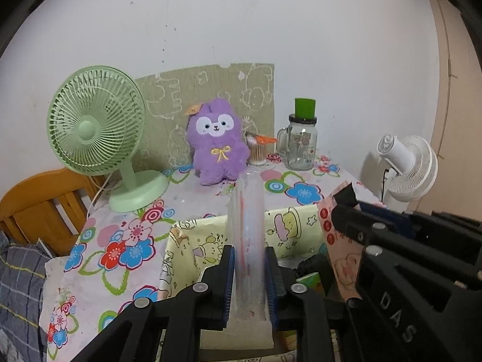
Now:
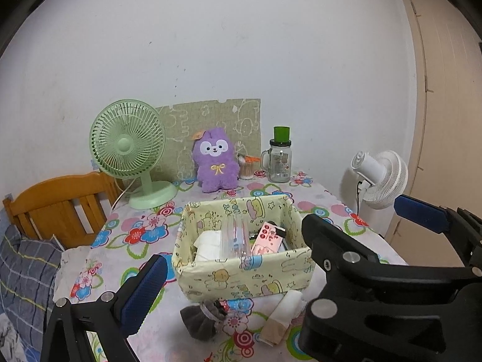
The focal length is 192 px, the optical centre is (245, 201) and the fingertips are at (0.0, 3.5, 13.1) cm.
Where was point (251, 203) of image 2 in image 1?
[282, 218]
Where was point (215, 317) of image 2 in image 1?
out of view
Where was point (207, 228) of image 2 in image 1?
[210, 258]
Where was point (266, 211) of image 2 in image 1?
[303, 229]
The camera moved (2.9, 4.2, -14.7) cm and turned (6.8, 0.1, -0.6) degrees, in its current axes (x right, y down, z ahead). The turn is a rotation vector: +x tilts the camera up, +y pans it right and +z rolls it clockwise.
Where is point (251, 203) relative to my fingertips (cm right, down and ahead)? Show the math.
Match in image 1: (282, 218)
Lens distortion: small
Corrected for the turn = (282, 218) rotated by (-6.8, -0.1, 0.6) degrees = (282, 242)
Shift in y = 242 - 203 = 39 px
Pixels from centre = 242 - 201 = 41 px
Depth = (focal length * move down - pixels from centre * move ahead) / shift = (192 * 4.2 - 41 * (-14.7)) / 39 = (806.4 - (-602.7)) / 39 = 1409.1 / 39 = 36.1 cm
Right of the camera = (x - centre x) * depth / focal length = (251 - 245) * 36.1 / 192 = 1.1 cm
Down from the camera = (y - centre y) * depth / focal length = (203 - 201) * 36.1 / 192 = 0.4 cm
From the fingertips = (right, down, depth) - fingertips = (1.1, 0.4, 36.1) - (0.0, 3.5, 13.1) = (1.1, -3.1, 23.0) cm
Between the fingers? no
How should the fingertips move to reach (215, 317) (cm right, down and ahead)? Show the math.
Match in image 1: out of view, so can't triangulate
Depth ~ 21.1 cm
Right of the camera ~ -3.9 cm
Down from the camera ~ 14.8 cm
From the fingertips = (right, down, depth) - fingertips = (-3.9, 14.8, 21.1) - (0.0, 3.5, 13.1) = (-3.9, 11.3, 8.0) cm
Between the fingers? no
